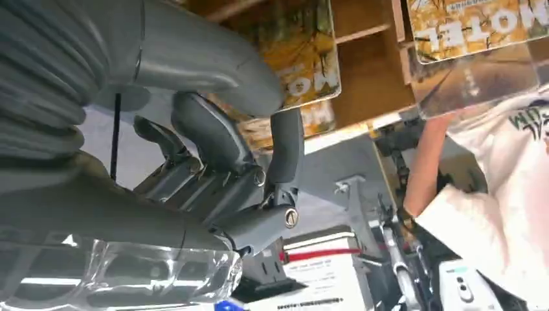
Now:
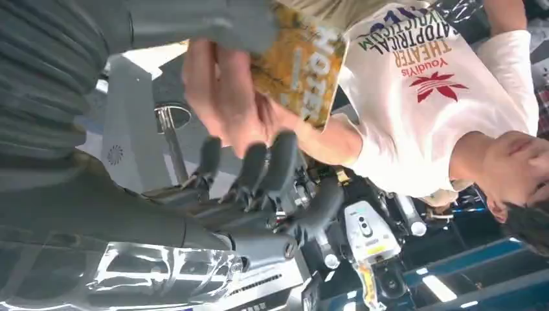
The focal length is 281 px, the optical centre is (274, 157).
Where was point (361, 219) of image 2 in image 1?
[460, 279]
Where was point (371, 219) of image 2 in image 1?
[472, 283]
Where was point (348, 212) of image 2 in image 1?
[444, 268]
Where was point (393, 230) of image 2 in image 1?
[501, 301]
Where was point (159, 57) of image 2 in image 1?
[312, 145]
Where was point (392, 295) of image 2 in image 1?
out of view
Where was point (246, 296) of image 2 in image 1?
out of view
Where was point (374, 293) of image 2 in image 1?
out of view
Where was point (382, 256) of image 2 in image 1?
out of view
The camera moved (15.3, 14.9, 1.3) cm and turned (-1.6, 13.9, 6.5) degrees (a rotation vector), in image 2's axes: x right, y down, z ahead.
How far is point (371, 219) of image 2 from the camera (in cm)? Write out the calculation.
Same point in image 1: (472, 283)
Lens distortion: small
With the camera's turn undone = (472, 283) rotated by (1.6, -13.9, -6.5) degrees = (392, 242)
Shift in y = 242 − 219 = 23 px
Pixels from centre = 242 − 157 = 85 px
Depth = (focal length × move down − pixels from centre × move ahead) ÷ shift = (281 × 14.9 − 85 × 1.3) ÷ 23 = (4186.9 − 110.5) ÷ 23 = 4076.4 ÷ 23 = 177.2 cm
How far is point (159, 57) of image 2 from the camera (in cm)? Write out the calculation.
Same point in image 1: (312, 145)
Lens distortion: small
With the camera's turn undone = (312, 145) rotated by (1.6, -13.9, -6.5) degrees = (242, 137)
Shift in x = 242 − 159 = 83 px
Pixels from centre = 242 − 274 = -32 px
Depth = (focal length × move right − pixels from centre × move ahead) ÷ shift = (281 × 15.3 − (-32) × 1.3) ÷ 83 = (4299.3 − (-41.6)) ÷ 83 = 4340.9 ÷ 83 = 52.3 cm
